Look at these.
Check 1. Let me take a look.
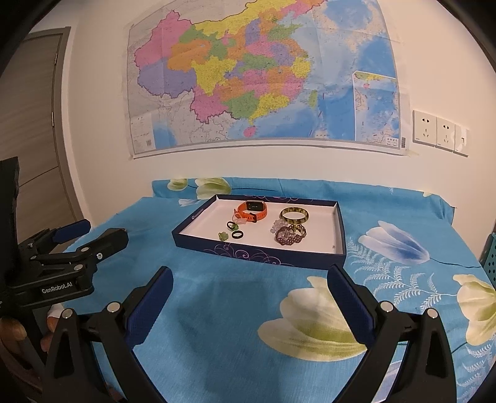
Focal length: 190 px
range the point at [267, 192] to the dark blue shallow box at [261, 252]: 26.1 cm
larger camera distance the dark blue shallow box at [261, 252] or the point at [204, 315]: the dark blue shallow box at [261, 252]
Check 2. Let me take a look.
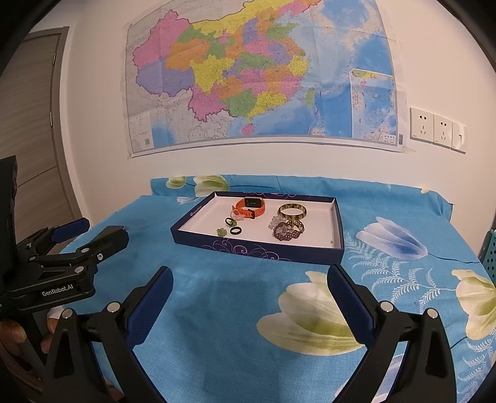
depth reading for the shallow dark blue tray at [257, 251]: 28.5 cm
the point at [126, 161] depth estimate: 67.1 cm
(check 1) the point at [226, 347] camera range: 16.7 cm
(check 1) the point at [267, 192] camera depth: 50.9 cm
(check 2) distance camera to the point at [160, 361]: 14.2 cm
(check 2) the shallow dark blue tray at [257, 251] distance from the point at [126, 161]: 72.0 cm
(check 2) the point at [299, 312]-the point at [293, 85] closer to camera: the point at [299, 312]
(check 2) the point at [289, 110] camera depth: 42.4 cm
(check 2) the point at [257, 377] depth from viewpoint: 13.0 cm
